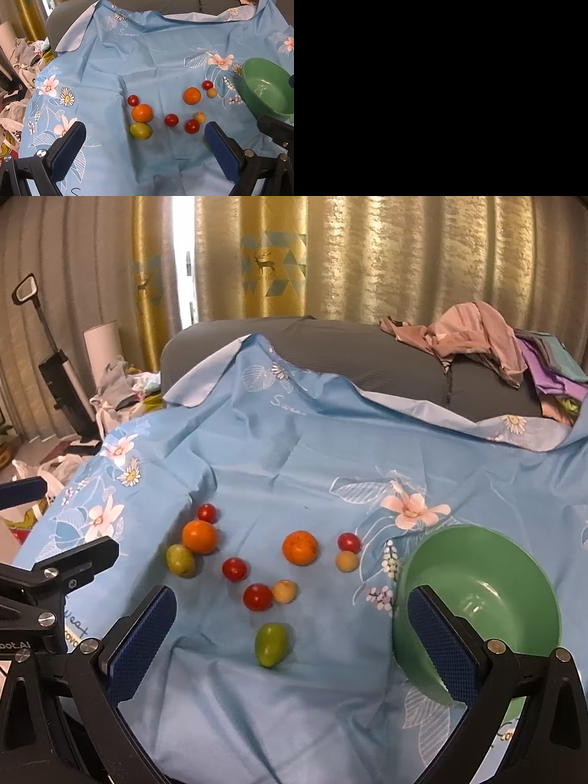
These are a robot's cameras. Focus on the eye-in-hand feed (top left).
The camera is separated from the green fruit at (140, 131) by 10.6 in.
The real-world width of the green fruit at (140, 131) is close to 1.8 in.
